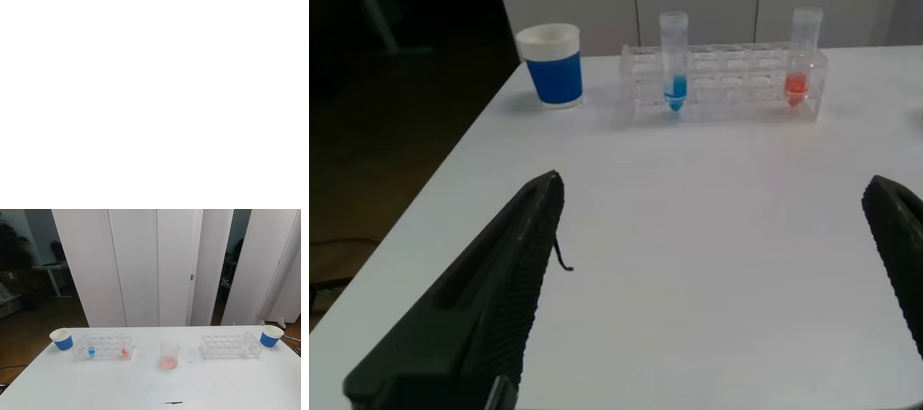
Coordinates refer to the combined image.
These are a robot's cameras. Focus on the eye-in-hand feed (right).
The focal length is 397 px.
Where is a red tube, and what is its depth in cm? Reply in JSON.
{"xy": [803, 61], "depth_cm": 46.3}
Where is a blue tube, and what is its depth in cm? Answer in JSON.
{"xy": [675, 68], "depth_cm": 45.8}
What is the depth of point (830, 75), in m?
0.580
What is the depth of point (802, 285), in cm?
29.9
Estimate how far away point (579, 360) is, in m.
0.260
